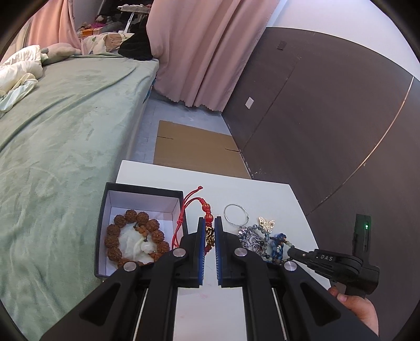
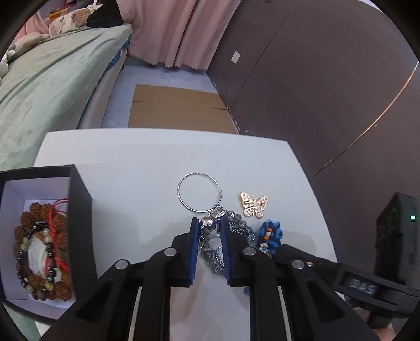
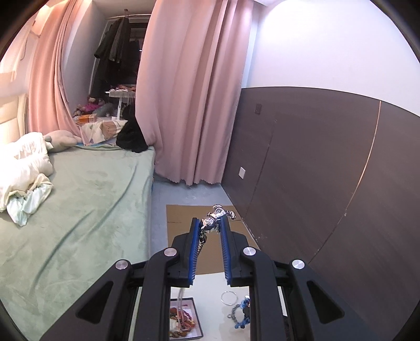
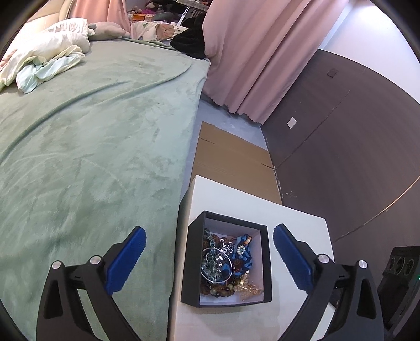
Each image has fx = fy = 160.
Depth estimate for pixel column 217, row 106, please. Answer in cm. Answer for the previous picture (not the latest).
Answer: Estimated at 147.8 centimetres.
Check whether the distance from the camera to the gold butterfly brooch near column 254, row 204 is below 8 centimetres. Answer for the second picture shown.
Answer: No
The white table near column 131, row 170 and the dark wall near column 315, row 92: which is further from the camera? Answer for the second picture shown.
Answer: The dark wall is further away.
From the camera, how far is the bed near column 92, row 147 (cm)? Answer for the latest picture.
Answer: The bed near column 92, row 147 sits about 23.2 centimetres away.
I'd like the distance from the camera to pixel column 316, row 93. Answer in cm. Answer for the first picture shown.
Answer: Roughly 64.9 centimetres.
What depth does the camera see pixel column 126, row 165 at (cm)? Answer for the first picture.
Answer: It's about 27.4 centimetres away.
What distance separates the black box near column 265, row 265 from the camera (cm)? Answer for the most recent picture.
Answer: Around 19.1 centimetres.
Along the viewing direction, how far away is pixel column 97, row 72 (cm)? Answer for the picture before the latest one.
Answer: Pixel column 97, row 72 sits about 124.5 centimetres away.
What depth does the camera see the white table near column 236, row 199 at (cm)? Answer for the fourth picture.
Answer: About 31.2 centimetres.
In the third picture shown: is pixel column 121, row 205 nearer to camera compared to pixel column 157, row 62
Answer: Yes
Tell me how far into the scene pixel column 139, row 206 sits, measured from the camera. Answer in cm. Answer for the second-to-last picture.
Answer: Around 70.1 centimetres.
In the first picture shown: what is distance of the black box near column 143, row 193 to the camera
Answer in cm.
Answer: Roughly 19.7 centimetres.
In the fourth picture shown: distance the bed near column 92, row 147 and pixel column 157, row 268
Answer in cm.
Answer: approx 23.4 centimetres
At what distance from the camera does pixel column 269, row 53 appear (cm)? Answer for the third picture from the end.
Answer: The camera is 67.3 centimetres from pixel column 269, row 53.
